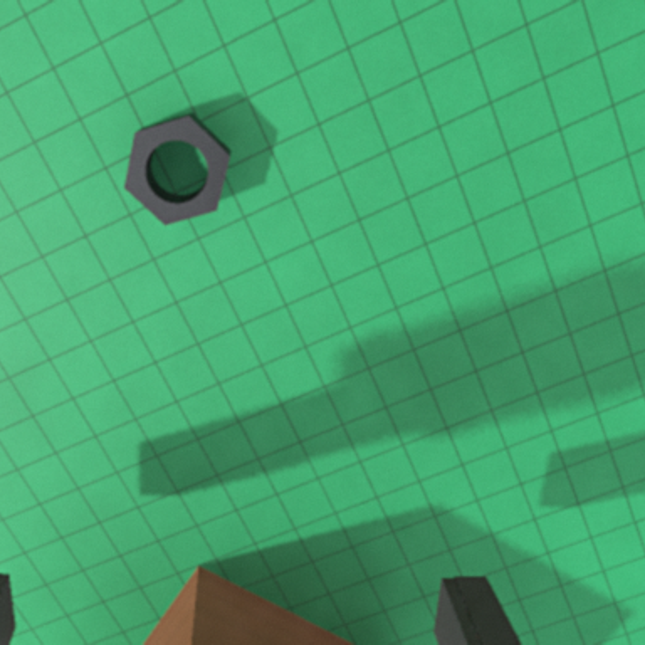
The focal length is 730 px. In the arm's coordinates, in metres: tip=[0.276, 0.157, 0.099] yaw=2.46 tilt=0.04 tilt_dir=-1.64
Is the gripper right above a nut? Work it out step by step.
Nut: pixel (158, 195)
Where the gripper would land: (228, 510)
Error right in the image: about -0.013 m
Error up in the image: about 0.067 m
Image right, in the arm's axes = (cos(yaw), sin(yaw)) = (cos(2.46), sin(2.46)) = (-0.777, 0.630)
Image up, in the arm's axes = (-sin(yaw), cos(yaw)) = (-0.630, -0.777)
Move = error right * image right + error up * image up = -0.013 * (-0.777, 0.630) + 0.067 * (-0.630, -0.777) = (-0.032, -0.060) m
Target = tip + move = (0.276, 0.157) + (-0.032, -0.060) = (0.244, 0.097) m
Length of the move = sqrt((-0.032)^2 + (-0.060)^2) = 0.068 m
Lined up (within 0.02 m)? 0.068 >= 0.02, so no
